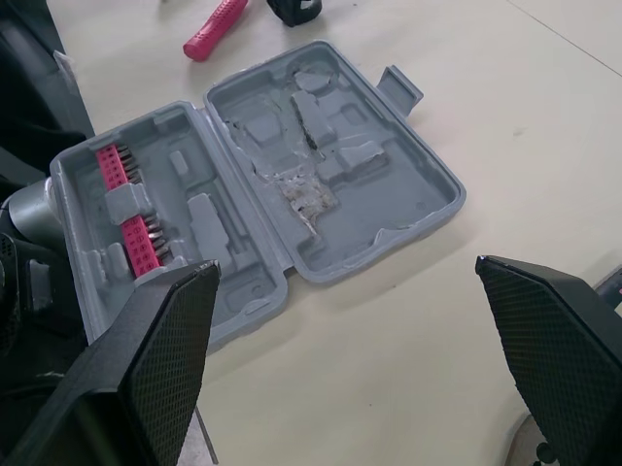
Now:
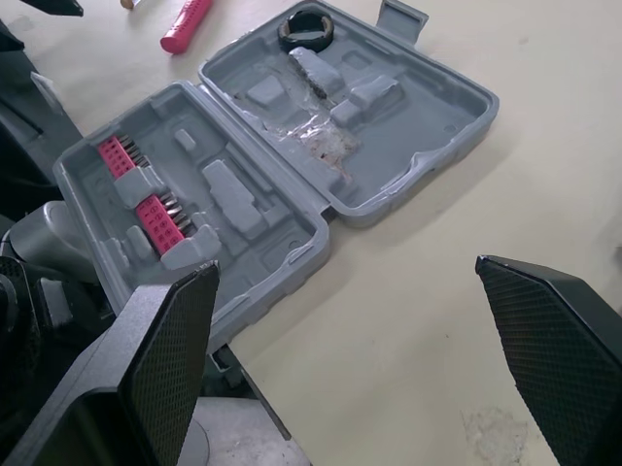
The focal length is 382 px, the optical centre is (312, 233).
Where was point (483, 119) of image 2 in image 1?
[447, 211]
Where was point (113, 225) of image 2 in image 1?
[98, 234]
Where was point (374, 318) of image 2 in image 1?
[311, 375]
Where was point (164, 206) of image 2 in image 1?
[147, 228]
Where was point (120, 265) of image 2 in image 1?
[96, 279]
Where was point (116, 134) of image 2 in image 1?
[115, 143]
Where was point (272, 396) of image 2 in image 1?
[209, 428]
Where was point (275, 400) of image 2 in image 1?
[211, 432]
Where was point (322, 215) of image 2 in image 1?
[284, 273]
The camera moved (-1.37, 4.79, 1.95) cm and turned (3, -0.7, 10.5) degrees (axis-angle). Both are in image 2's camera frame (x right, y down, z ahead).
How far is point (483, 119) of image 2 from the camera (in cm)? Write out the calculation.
Same point in image 1: (447, 211)
Lens distortion: small
Without the rotation = (447, 211) rotated by (-3, 0.7, -10.5) degrees = (447, 206)
Parallax in y = 206 - 119 = 87 px
Pixels from centre = 206 - 233 = -27 px
Depth = (focal length * move down - pixels from centre * move ahead) / parallax = (382 * 4.79 - (-27) * 1.95) / 87 = (1829.78 - (-52.65)) / 87 = 1882.43 / 87 = 21.6 cm
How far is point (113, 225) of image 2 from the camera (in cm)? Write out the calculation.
Same point in image 1: (98, 234)
Lens distortion: small
Without the rotation = (98, 234) rotated by (-3, 0.7, -10.5) degrees = (109, 292)
Parallax in y = 292 - 225 = 67 px
Pixels from centre = 292 - 233 = 59 px
Depth = (focal length * move down - pixels from centre * move ahead) / parallax = (382 * 4.79 - 59 * 1.95) / 67 = (1829.78 - 115.05) / 67 = 1714.73 / 67 = 25.6 cm
